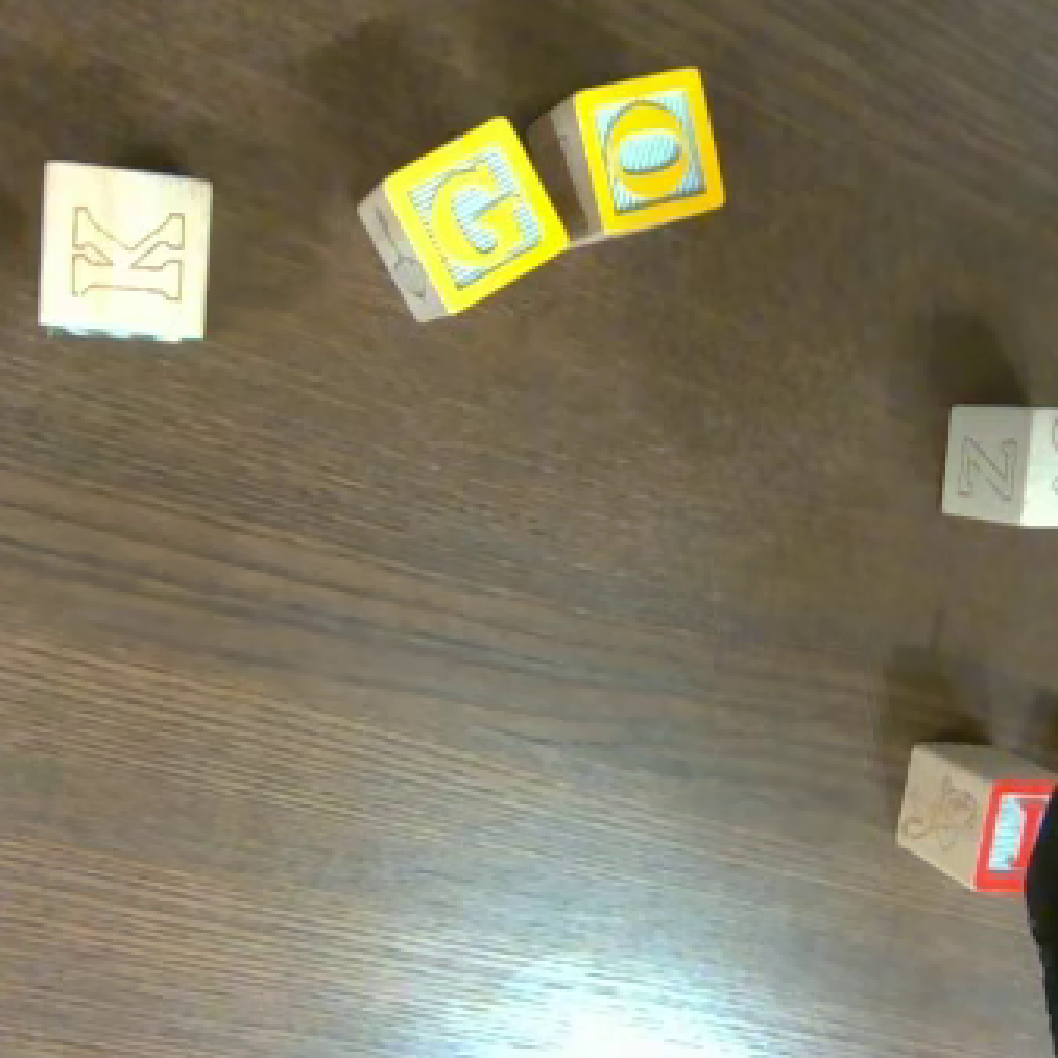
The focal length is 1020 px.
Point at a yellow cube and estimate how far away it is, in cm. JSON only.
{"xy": [458, 217], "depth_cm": 20.7}
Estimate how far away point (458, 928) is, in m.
0.26
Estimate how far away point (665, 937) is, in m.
0.27
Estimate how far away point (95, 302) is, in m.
0.19
